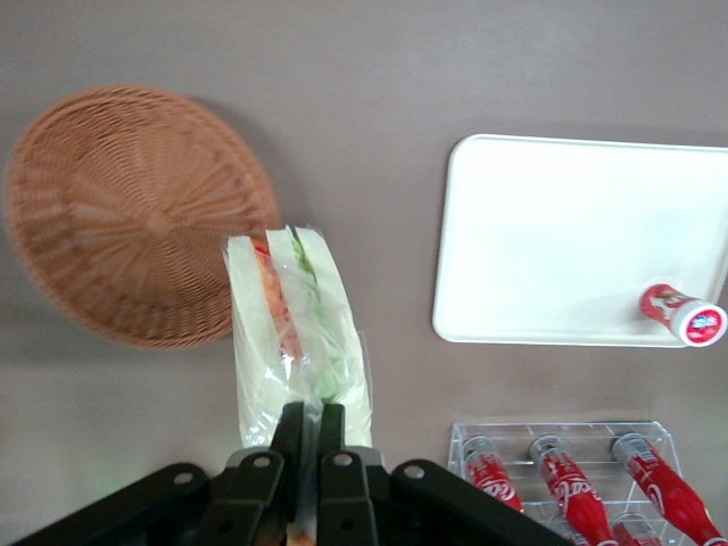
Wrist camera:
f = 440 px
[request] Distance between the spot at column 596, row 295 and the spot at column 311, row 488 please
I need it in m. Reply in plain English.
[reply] distance from the spot at column 596, row 295 to the spot at column 311, row 488 is roughly 0.558 m
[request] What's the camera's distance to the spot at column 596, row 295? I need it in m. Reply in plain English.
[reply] The estimated depth of the spot at column 596, row 295 from the camera is 0.585 m.
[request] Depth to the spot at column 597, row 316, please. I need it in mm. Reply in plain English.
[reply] The estimated depth of the spot at column 597, row 316 from the camera is 595 mm.
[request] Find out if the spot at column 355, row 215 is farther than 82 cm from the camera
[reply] nope
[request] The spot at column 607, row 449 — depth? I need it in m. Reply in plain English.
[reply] The distance between the lens and the spot at column 607, row 449 is 0.666 m.
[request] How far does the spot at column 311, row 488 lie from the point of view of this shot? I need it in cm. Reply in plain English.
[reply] Looking through the camera, the spot at column 311, row 488 is about 13.2 cm away.
